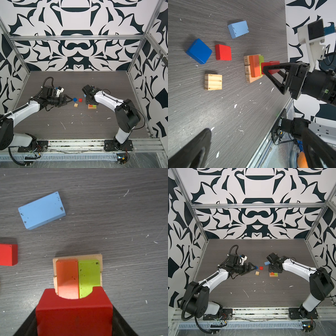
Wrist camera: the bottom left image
Given the red arch block near (74, 313) and the red cube near (3, 254), return the one farther from the camera.
The red cube.

What depth would a depth sensor at the camera report for the lime green bar near (89, 275)?
127 millimetres.

Figure out the length of the light blue bar near (42, 210).
60 millimetres.

depth from camera for the orange bar near (67, 278)
126 millimetres.

